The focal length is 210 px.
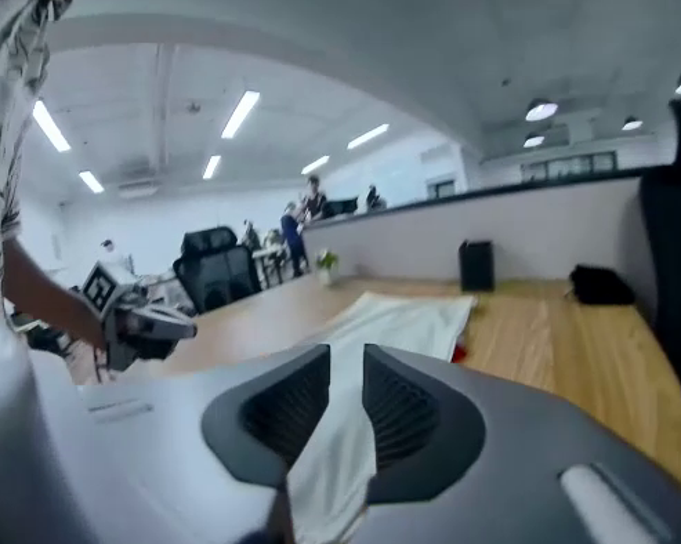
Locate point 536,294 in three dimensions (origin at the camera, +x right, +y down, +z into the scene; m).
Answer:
(0.468, 0.070, 0.391)

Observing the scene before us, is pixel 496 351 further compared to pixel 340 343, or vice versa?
pixel 340 343

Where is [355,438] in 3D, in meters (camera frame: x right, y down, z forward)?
(0.016, 0.200, 0.220)

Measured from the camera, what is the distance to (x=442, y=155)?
4.380 m

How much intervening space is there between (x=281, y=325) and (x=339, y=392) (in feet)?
1.080

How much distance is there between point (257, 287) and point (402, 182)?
4.938 metres

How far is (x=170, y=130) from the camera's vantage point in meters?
2.802

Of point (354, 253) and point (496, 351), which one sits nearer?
point (496, 351)

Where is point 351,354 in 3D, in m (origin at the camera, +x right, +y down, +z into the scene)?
(0.021, 0.160, 0.397)

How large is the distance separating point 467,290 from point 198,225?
6.000m

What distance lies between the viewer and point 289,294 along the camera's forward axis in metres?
0.861

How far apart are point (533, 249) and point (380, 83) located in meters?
1.924

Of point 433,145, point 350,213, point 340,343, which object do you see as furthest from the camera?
point 433,145

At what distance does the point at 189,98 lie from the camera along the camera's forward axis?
7.400 ft

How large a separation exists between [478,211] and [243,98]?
10.017ft

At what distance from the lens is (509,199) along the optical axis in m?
0.449

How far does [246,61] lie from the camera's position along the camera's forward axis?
1.941 m

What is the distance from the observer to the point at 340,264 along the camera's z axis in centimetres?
101.9

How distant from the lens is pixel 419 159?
15.046ft

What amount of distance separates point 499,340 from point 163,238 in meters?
6.171

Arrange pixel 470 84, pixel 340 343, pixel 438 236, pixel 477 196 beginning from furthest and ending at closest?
pixel 470 84, pixel 438 236, pixel 477 196, pixel 340 343

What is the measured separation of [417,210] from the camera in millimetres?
656

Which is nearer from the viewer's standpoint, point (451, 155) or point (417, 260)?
point (417, 260)
